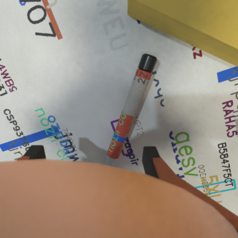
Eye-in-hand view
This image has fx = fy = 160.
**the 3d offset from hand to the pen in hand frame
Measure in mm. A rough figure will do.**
22 mm right, 19 mm up and 22 mm forward.

